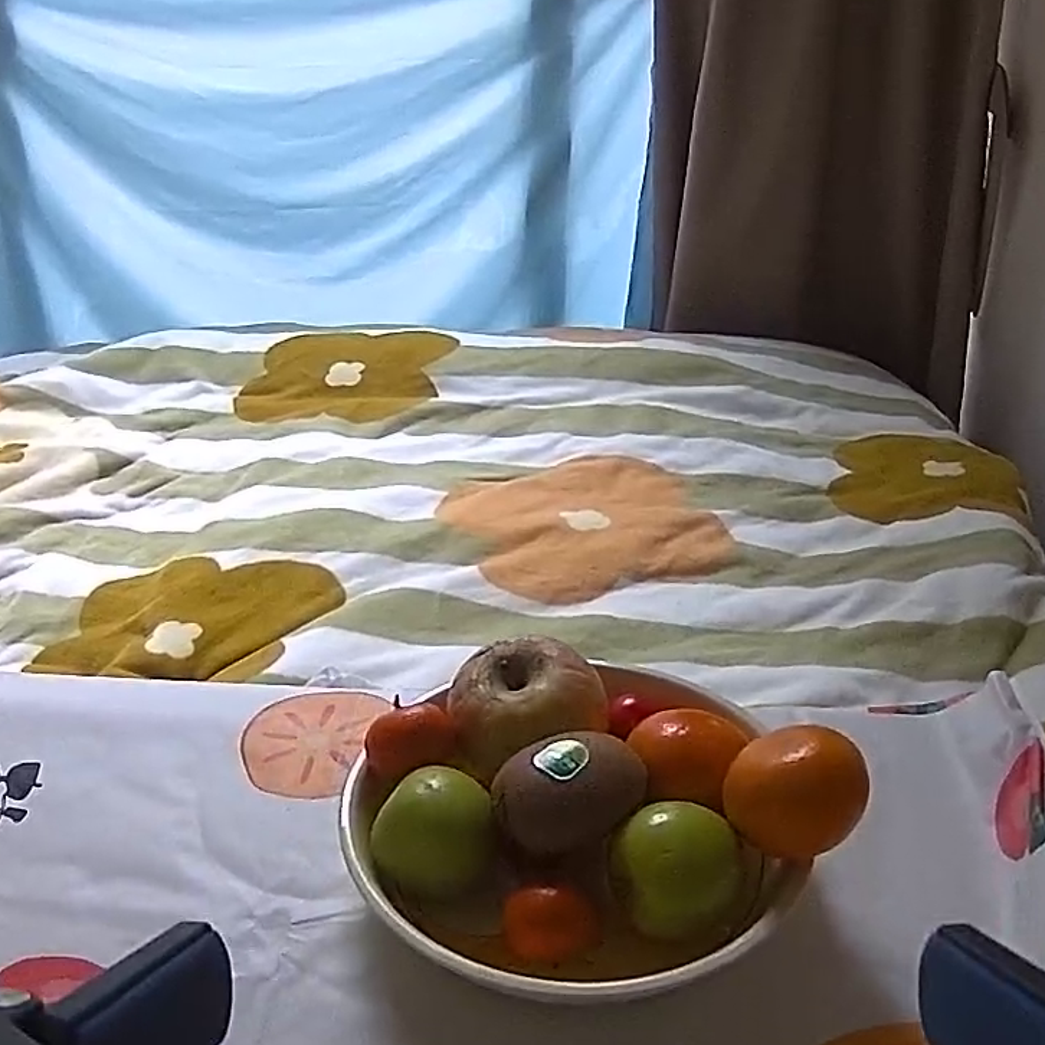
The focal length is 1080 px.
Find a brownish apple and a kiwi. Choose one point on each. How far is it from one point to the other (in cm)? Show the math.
Brownish apple: pixel (526, 688), depth ≈ 46.5 cm
Kiwi: pixel (566, 788), depth ≈ 41.3 cm
Difference across the image ≈ 4.2 cm
Depth difference = 46.5 - 41.3 = 5.2 cm
Distance = √(difference across the image² + depth difference²) = √(4.2² + 5.2²) = 6.7 cm
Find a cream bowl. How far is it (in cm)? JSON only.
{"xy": [410, 930], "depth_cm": 39.2}
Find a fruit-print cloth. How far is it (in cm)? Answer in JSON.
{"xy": [92, 831], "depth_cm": 47.2}
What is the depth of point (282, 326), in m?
1.46
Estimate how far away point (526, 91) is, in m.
1.52
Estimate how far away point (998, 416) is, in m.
1.45
